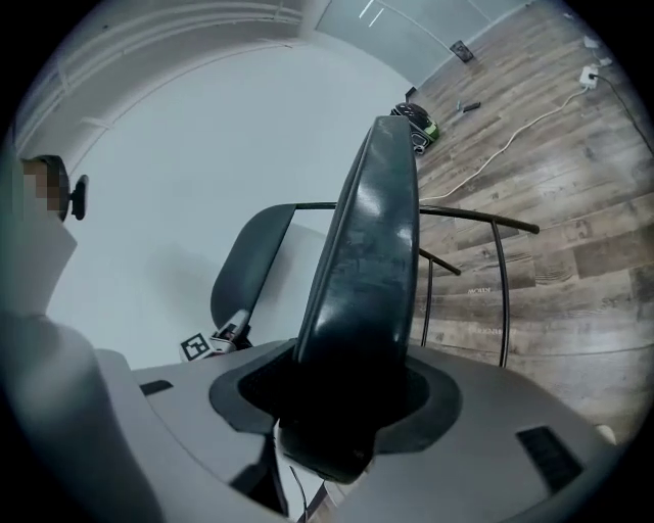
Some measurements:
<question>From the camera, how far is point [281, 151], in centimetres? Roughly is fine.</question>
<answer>65 cm</answer>
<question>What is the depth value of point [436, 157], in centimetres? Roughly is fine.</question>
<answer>83 cm</answer>
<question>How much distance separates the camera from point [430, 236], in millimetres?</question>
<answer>698 mm</answer>
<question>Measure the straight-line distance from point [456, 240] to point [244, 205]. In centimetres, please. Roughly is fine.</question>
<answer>89 cm</answer>
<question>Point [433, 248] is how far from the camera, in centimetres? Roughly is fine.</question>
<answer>66 cm</answer>
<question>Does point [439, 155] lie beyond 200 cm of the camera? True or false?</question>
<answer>False</answer>
